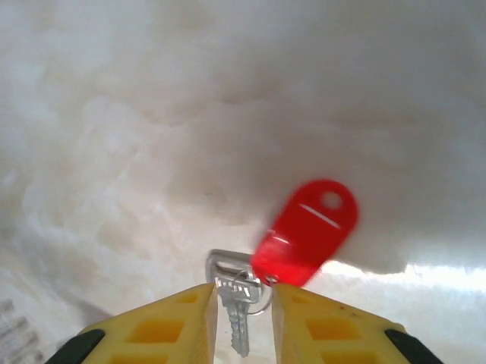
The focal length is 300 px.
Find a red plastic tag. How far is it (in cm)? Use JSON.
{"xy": [316, 220], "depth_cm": 9.8}
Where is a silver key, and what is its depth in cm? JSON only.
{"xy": [228, 268], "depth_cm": 12.2}
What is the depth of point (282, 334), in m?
0.073
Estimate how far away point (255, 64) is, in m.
0.089
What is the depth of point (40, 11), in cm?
11.5
